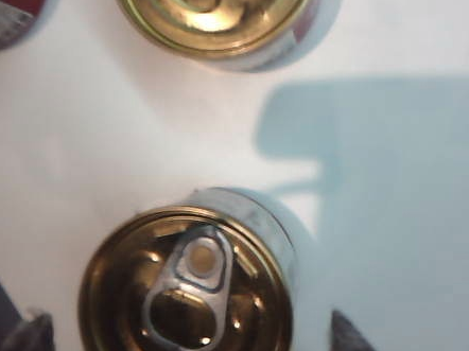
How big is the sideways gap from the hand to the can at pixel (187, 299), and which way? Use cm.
left 0.4 centimeters
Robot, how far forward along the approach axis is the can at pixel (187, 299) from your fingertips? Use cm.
1.9 centimeters
